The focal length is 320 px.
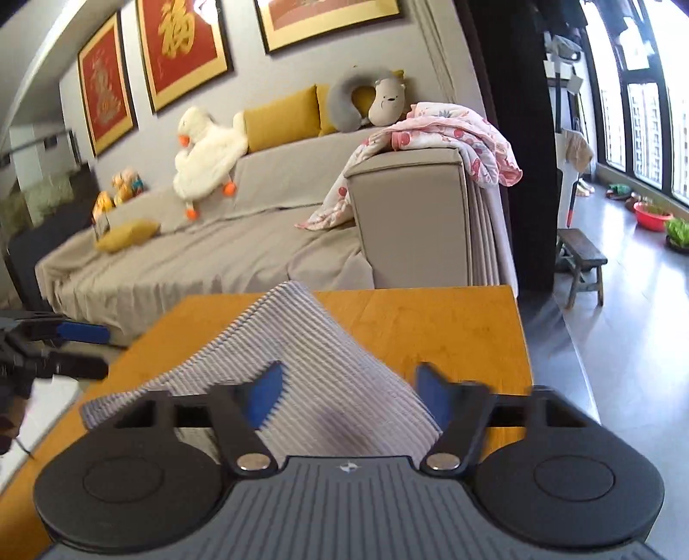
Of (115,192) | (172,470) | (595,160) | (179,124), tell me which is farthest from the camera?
(595,160)

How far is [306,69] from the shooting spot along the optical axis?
124.4cm

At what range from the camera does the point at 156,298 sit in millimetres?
1003

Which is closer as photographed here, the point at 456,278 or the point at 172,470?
the point at 172,470

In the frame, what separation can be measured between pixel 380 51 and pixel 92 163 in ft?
8.01

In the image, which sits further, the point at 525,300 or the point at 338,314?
the point at 525,300

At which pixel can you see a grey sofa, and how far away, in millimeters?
(258, 224), 1174 millimeters

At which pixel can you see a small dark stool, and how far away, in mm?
[581, 262], 965 mm

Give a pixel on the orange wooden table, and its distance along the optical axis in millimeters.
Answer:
(452,327), 320 millimeters

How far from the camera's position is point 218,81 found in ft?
4.49

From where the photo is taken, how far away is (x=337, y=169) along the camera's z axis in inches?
48.00

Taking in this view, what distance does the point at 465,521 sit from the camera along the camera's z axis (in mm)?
41

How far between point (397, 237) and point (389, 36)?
42.91 inches

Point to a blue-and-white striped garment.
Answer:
[297,357]

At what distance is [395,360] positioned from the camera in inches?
11.65

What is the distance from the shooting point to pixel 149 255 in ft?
4.11

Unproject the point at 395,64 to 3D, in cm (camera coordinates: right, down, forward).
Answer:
(20.6, -99.4, 113.0)

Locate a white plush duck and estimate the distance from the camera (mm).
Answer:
(206,155), 1412 mm

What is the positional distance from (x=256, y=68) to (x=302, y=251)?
3.922 feet

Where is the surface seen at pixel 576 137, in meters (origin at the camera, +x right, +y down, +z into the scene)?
(0.999, -0.683, 1.022)

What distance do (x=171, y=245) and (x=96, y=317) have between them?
1.965 feet

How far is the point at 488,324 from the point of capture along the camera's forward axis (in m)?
0.31

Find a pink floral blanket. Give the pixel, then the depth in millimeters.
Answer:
[452,138], 644 millimeters
